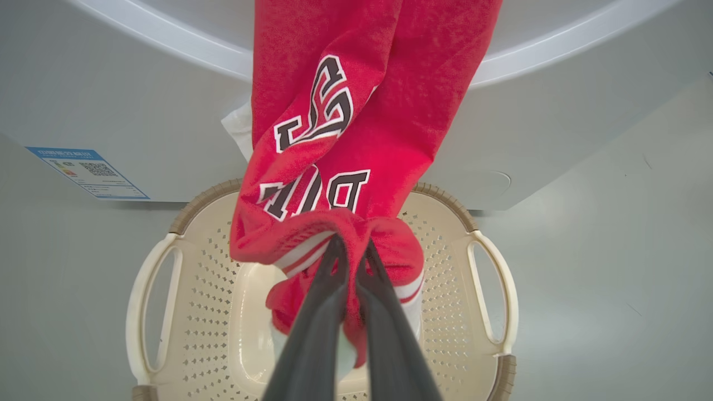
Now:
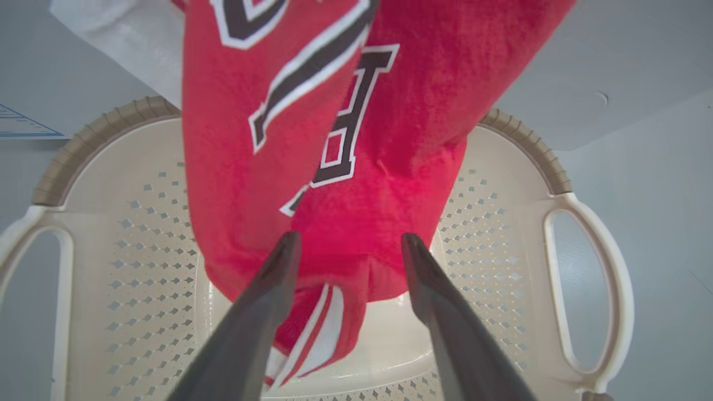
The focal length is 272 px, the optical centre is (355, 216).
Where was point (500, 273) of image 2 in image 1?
[448, 288]
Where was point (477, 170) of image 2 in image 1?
[427, 221]
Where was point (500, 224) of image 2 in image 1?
[446, 255]
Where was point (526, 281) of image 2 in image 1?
[461, 290]
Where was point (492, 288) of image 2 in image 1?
[445, 300]
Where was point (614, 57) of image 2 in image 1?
[512, 153]
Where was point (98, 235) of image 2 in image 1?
[191, 257]
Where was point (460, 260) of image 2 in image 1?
[427, 285]
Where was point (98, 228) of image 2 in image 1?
[192, 252]
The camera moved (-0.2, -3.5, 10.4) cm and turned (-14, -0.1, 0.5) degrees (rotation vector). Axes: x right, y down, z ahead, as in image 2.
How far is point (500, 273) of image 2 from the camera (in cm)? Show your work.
In image 1: (448, 288)
Lens distortion: small
With the camera's turn undone = (448, 288) rotated by (14, 0.1, -0.5) degrees = (446, 219)
Parallax in x = 446 - 500 = -54 px
Pixels from centre = 446 - 355 = 91 px
Depth = (focal length * move right - pixels from centre * move ahead) / parallax = (272 * (-0.2) - 91 * 10.4) / (-54) = (-54.4 - 946.4) / (-54) = -1000.8 / (-54) = 18.5 cm
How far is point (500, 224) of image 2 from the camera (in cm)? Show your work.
In image 1: (446, 255)
Lens distortion: small
With the camera's turn undone = (446, 255) rotated by (14, 0.1, -0.5) degrees = (446, 187)
Parallax in x = 446 - 500 = -54 px
Pixels from centre = 446 - 355 = 91 px
Depth = (focal length * move right - pixels from centre * move ahead) / parallax = (272 * (-0.2) - 91 * 10.4) / (-54) = (-54.4 - 946.4) / (-54) = -1000.8 / (-54) = 18.5 cm
